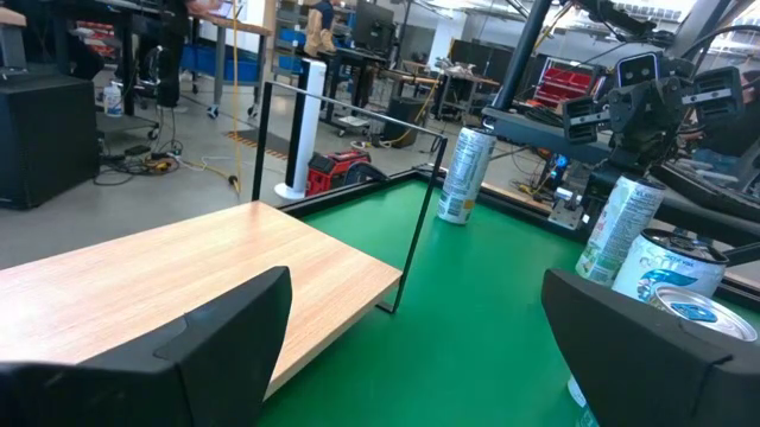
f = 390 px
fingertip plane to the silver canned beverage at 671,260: 5.8 inches
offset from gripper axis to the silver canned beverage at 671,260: right: 7.6 inches / down: 2.6 inches
